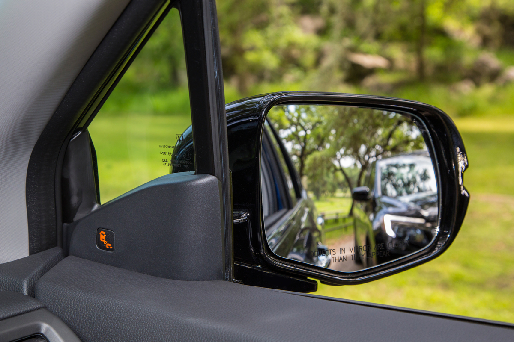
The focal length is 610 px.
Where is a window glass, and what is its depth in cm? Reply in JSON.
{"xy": [144, 116], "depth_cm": 51.6}
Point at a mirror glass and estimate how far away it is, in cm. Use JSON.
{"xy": [347, 186], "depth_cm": 72.1}
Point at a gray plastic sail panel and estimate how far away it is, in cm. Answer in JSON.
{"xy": [158, 229], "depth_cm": 50.3}
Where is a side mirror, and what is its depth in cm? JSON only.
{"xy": [349, 154], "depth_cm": 72.6}
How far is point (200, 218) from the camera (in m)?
0.490
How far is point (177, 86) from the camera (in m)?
0.496
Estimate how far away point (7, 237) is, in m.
0.548
